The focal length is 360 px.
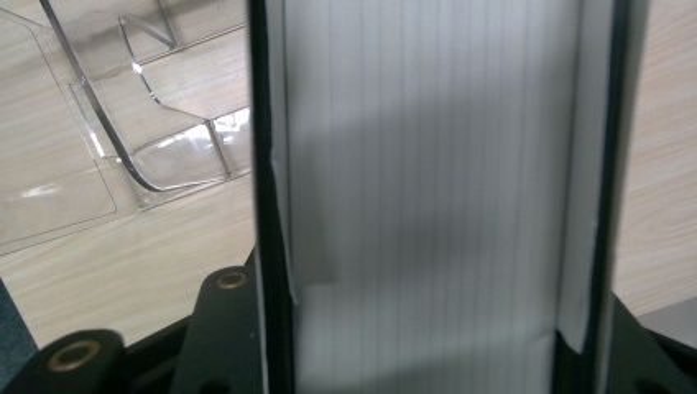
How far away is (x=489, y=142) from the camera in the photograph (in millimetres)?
55

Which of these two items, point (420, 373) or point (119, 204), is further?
point (119, 204)

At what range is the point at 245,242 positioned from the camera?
11.07 inches

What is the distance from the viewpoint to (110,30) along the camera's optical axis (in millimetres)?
253

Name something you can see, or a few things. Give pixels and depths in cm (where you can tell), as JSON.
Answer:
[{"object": "clear plastic stand", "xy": [173, 156]}, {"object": "white binder", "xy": [428, 197], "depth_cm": 5.6}]

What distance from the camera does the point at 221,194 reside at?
0.900 feet

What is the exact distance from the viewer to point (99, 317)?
0.928ft

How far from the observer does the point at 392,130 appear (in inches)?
2.15

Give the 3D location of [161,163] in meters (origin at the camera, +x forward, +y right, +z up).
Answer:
(0.269, -0.141, 0.026)

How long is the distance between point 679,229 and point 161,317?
0.432m

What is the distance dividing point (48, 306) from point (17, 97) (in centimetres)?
16.0

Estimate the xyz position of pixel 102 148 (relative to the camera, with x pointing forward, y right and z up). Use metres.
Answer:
(0.265, -0.184, 0.037)

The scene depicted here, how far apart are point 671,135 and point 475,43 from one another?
0.333 meters

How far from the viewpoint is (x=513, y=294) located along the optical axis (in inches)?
2.35

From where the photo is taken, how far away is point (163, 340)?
6.6cm

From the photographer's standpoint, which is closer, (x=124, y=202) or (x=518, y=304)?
(x=518, y=304)

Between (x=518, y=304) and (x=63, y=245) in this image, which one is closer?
(x=518, y=304)

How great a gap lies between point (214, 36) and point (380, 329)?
263mm
